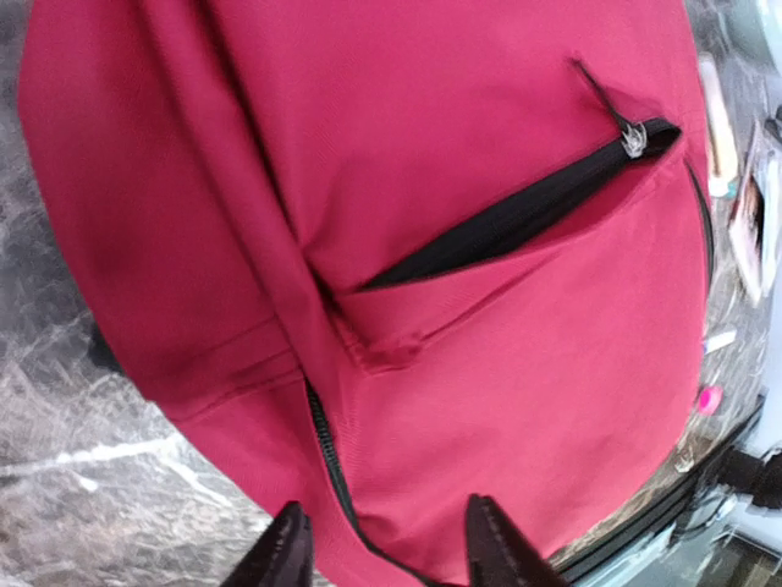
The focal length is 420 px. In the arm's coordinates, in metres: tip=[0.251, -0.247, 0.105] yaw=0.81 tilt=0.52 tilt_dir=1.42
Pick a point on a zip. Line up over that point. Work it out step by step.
Zip: at (326, 451)
Where the gripper would land: (321, 428)
Gap right in the picture ≈ 0.002 m
Gap up in the picture ≈ -0.009 m
Picture right, in the arm's axes = (cos(yaw), sin(yaw)) = (cos(0.81), sin(0.81)) = (0.689, 0.724)
Picture up, in the arm's axes = (-sin(yaw), cos(yaw)) = (-0.724, 0.689)
Move = gap right × picture right + gap up × picture up = 0.002 × (0.689, 0.724) + (-0.009) × (-0.724, 0.689) = (0.008, -0.005) m
New position = tip + move = (0.251, -0.247) + (0.008, -0.005) = (0.259, -0.252) m
Distance to move = √(0.008² + (-0.005)²) = 0.009 m
Lined up to begin with (within 0.02 m)? 0.009 < 0.02, so yes
